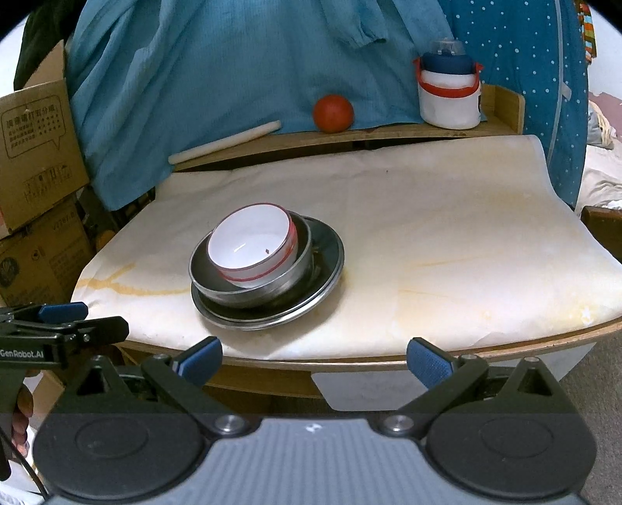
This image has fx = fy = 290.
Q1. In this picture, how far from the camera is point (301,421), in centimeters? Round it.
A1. 6cm

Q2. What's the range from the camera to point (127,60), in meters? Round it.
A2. 0.25m

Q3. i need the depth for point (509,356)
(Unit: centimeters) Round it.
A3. 17cm

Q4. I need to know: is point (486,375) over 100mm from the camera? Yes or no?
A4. no

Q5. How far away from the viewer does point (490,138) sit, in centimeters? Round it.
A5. 35cm

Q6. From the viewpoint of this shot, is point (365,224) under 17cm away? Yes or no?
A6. no

